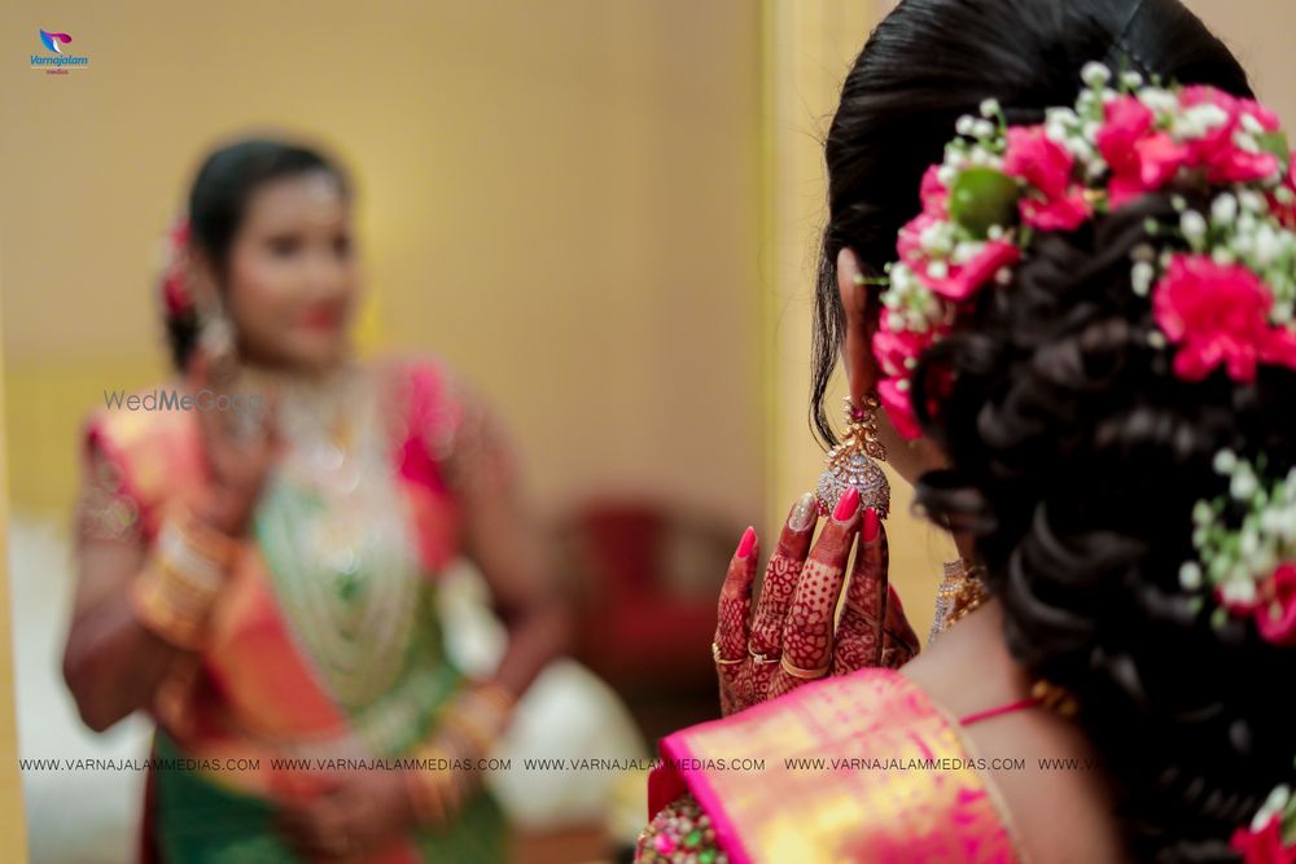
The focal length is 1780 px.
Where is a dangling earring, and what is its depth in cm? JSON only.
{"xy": [857, 463], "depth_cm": 79.1}
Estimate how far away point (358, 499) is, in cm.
92.1
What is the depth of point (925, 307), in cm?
67.4
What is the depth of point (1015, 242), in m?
0.659
